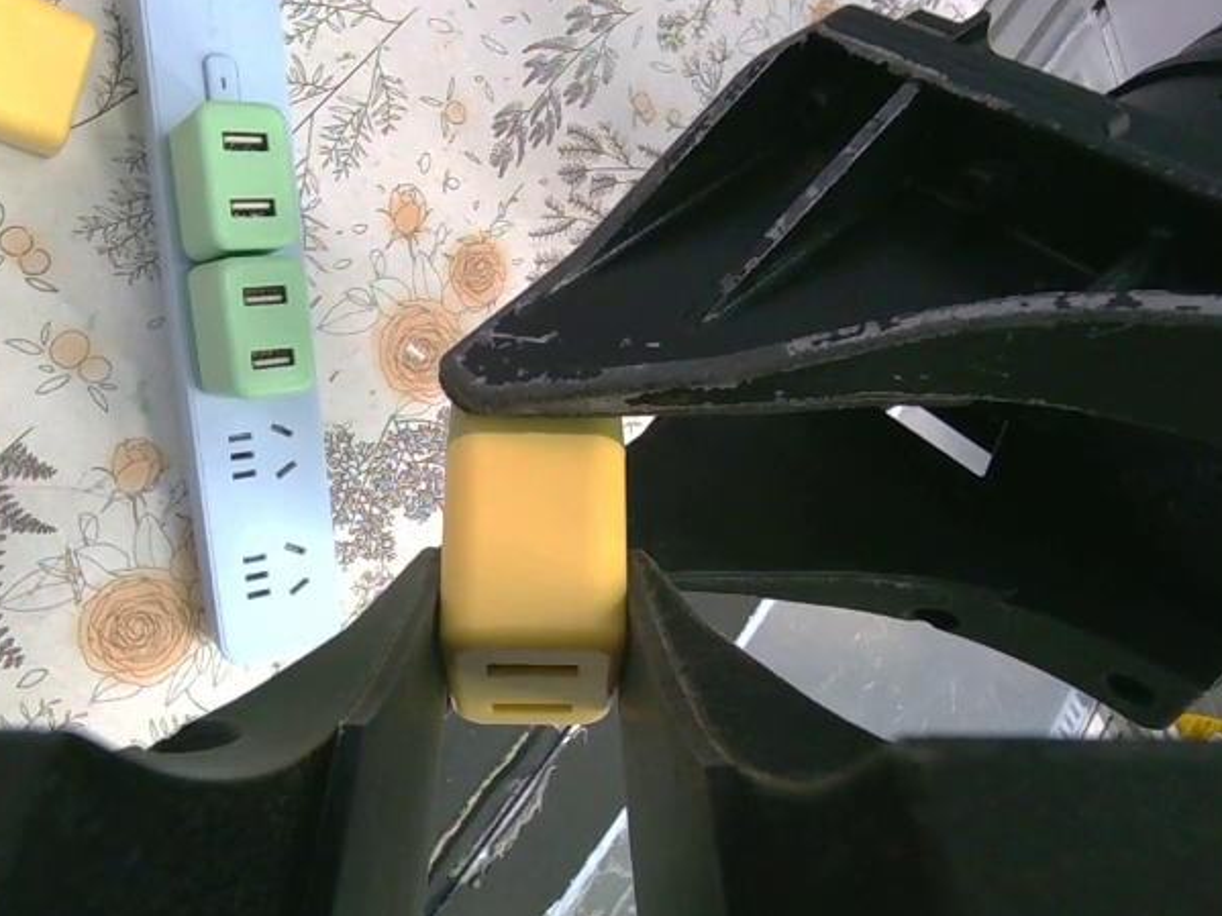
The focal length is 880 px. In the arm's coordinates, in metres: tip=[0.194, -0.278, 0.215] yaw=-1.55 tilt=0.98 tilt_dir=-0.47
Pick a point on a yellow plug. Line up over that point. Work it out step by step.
Yellow plug: at (535, 496)
Spot straight below the gripper: (239, 476)
Offset right in the image ≈ -0.015 m, ignoring height (the point only appears right of the landing spot because of the viewpoint)
Offset up in the image ≈ 0.013 m, ignoring height (the point only appears below the landing spot because of the viewpoint)
Image right, in the arm's axes = (cos(yaw), sin(yaw)) = (cos(-1.55), sin(-1.55)) = (0.021, -1.000)
Image up, in the arm's axes = (-sin(yaw), cos(yaw)) = (1.000, 0.021)
Move = offset right × image right + offset up × image up = -0.015 × (0.021, -1.000) + 0.013 × (1.000, 0.021) = (0.013, 0.015) m
Goal = tip + move = (0.194, -0.278) + (0.013, 0.015) = (0.207, -0.263) m
Distance to move = √(0.013² + 0.015²) = 0.01985 m
Lined up before moving (within 0.02 m)? 0.01985 < 0.02, so yes
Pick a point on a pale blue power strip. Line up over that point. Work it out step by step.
Pale blue power strip: at (205, 3)
Spot straight below the gripper: (239, 476)
Offset right in the image ≈ -0.011 m
Offset up in the image ≈ 0.151 m
Image right, in the arm's axes = (cos(yaw), sin(yaw)) = (cos(-1.55), sin(-1.55)) = (0.021, -1.000)
Image up, in the arm's axes = (-sin(yaw), cos(yaw)) = (1.000, 0.021)
Move = offset right × image right + offset up × image up = -0.011 × (0.021, -1.000) + 0.151 × (1.000, 0.021) = (0.151, 0.014) m
Goal = tip + move = (0.194, -0.278) + (0.151, 0.014) = (0.345, -0.264) m
Distance to move = √(0.151² + 0.014²) = 0.152 m
Lined up before moving (within 0.02 m)? 0.152 ≥ 0.02, so no
